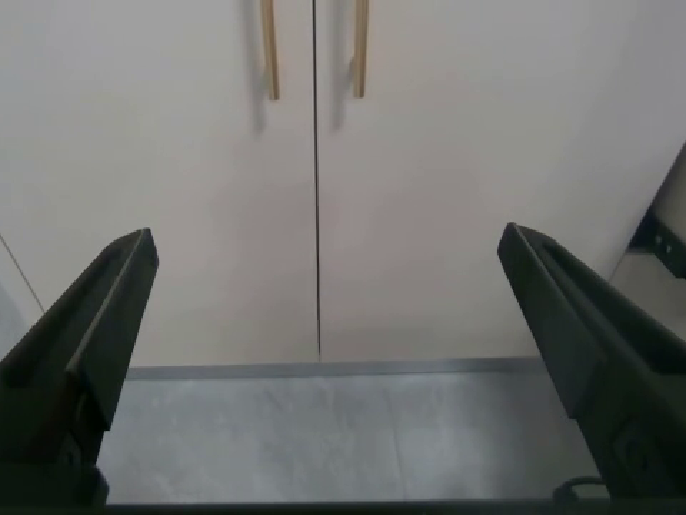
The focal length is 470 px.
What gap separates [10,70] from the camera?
417mm

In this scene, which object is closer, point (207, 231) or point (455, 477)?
point (207, 231)

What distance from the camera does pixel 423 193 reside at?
562 mm

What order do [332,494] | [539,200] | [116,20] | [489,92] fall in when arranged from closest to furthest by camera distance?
[116,20] < [489,92] < [539,200] < [332,494]

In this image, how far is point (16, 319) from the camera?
62.8cm

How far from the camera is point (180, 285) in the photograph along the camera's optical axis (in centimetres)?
63.3

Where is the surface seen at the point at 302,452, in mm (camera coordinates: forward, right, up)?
(779, -71, -329)

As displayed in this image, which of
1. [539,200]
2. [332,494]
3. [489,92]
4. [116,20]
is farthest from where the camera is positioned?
[332,494]

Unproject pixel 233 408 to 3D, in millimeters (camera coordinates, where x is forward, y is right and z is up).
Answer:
(835, -203, -276)

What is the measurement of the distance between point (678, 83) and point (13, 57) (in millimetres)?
650

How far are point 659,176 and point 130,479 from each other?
859 millimetres

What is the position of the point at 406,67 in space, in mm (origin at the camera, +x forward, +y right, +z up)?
(458, 59, 182)

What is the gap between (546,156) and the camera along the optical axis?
543mm

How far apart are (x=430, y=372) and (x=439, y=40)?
628 millimetres

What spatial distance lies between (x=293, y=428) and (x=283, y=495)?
0.118 meters

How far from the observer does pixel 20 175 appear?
493 mm

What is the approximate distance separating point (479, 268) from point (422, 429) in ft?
1.083

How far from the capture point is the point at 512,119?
507 mm

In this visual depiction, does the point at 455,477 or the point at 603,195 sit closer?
the point at 603,195

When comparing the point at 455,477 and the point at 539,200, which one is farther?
the point at 455,477

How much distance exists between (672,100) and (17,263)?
791 mm

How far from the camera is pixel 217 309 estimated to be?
0.671m

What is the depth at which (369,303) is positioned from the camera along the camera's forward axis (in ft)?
2.263
